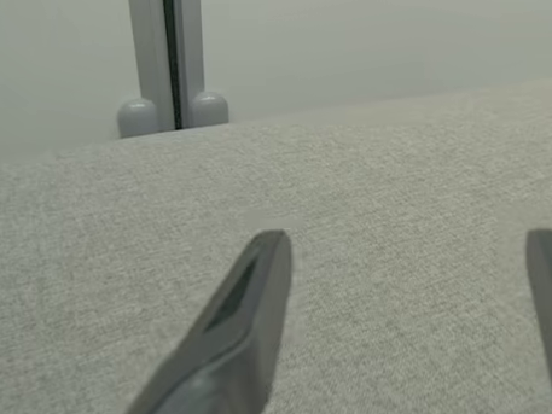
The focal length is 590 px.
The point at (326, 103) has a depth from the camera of 28.0 inches.
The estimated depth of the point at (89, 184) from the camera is 10.9 inches.
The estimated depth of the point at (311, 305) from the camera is 7.7 inches.
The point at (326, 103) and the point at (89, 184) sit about 18.5 inches from each other.
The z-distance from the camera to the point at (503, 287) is 7.8 inches.
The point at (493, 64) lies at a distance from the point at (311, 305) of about 27.2 inches.
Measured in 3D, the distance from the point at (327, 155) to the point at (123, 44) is 14.7 inches.
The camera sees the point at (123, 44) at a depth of 23.7 inches.
